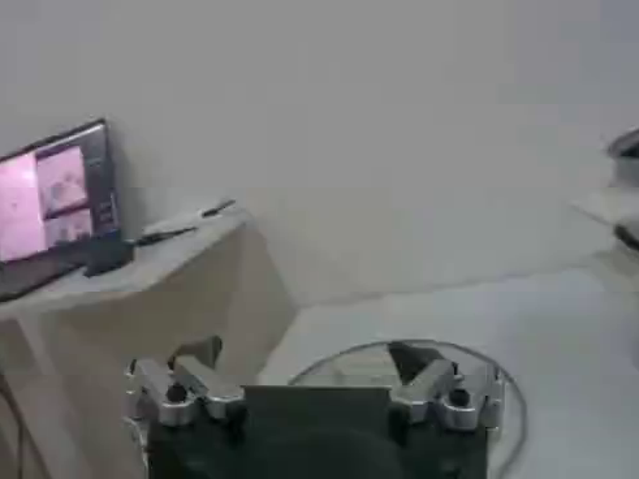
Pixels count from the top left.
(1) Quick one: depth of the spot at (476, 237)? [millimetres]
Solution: 731 millimetres from the camera.
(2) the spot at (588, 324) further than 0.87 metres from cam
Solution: No.
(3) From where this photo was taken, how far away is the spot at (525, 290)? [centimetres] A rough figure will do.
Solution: The depth is 68 centimetres.
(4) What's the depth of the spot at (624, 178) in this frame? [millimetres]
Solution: Roughly 359 millimetres.
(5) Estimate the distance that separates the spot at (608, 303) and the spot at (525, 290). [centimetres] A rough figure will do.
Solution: About 11 centimetres.
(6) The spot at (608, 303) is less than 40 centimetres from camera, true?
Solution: No.
